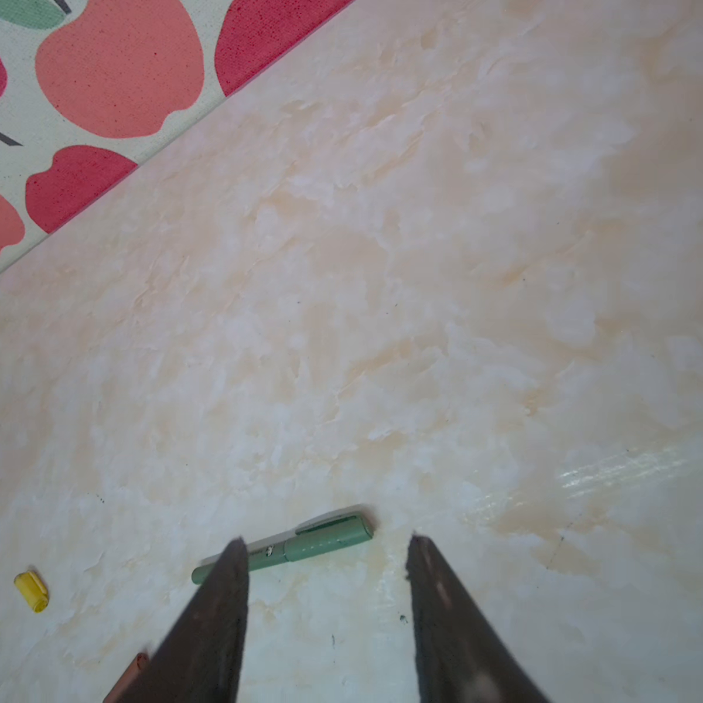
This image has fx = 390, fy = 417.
The gripper's vertical error to the yellow cap @ (30, 587), expressed in its own frame, is 25.5 cm down.
The approach-axis offset between the TCP and the yellow cap @ (30, 587) is 15.6 cm.
With respect to the gripper tips, the lateral displacement of the yellow cap @ (30, 587) is 25.9 cm to the left.
